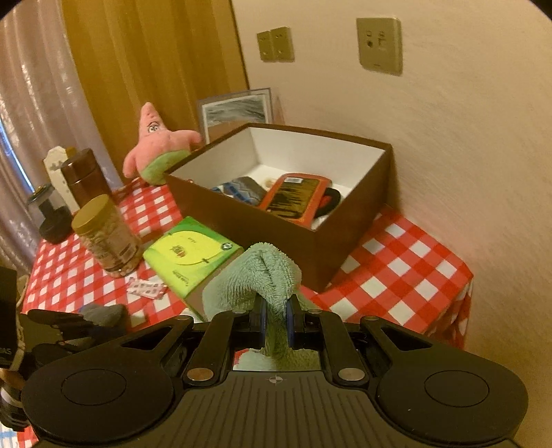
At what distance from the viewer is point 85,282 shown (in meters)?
0.439

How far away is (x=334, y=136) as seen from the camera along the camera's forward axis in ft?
1.454

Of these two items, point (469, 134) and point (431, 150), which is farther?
point (431, 150)

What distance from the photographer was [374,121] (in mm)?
388

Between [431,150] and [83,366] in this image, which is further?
[431,150]

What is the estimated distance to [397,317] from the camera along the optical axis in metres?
0.292

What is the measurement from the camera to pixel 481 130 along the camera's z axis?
0.719 ft

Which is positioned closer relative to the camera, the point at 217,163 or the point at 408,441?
the point at 408,441

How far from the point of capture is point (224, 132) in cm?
67.9

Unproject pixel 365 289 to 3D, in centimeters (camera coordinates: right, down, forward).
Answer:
(12.3, 7.0, 33.3)

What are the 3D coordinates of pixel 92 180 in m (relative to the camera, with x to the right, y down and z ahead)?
(-0.488, -0.153, 0.552)

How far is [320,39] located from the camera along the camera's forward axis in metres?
0.381

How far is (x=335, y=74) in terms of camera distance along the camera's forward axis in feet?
1.330

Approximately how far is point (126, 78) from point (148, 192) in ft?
1.181

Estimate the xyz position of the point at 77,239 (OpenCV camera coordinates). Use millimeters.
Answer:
(-548, 5, 562)

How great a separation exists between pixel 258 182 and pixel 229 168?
0.074 metres

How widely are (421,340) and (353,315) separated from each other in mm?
249

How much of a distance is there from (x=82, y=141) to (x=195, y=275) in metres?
1.534

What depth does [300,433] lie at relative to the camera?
42 mm

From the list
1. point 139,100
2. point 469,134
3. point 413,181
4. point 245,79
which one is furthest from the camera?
point 245,79

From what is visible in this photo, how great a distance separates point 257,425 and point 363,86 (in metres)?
0.462

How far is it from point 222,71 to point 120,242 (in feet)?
2.018

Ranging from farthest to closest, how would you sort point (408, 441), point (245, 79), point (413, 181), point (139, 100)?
1. point (245, 79)
2. point (139, 100)
3. point (413, 181)
4. point (408, 441)
